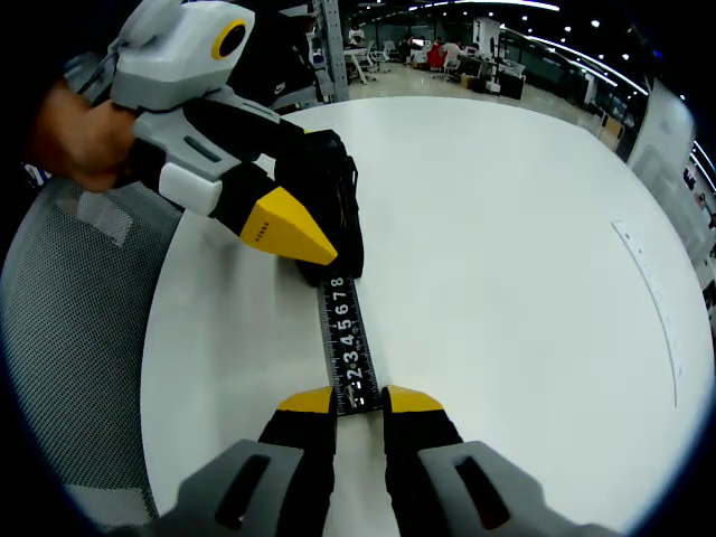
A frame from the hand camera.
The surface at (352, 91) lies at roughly 282.9 cm from the camera.
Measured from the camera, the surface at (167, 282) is 18.5 cm away.
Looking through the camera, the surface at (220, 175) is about 8.6 cm away.
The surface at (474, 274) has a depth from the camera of 16.2 cm.
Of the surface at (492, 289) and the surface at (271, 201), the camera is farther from the surface at (492, 289).
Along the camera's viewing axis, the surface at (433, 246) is 17.8 cm out.
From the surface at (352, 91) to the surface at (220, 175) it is 393.5 cm.
